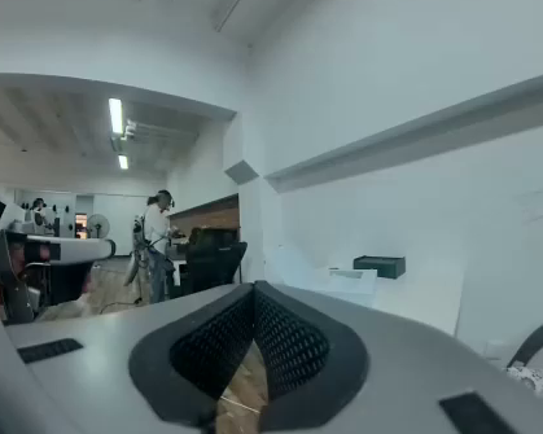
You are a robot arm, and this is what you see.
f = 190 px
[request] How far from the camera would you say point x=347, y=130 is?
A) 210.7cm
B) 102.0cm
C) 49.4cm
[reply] B)
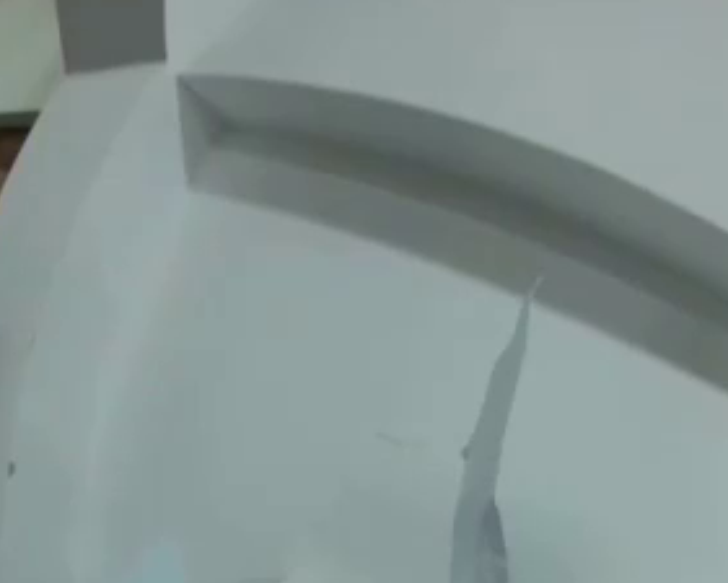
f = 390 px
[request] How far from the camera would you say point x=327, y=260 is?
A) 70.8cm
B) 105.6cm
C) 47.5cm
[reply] A)
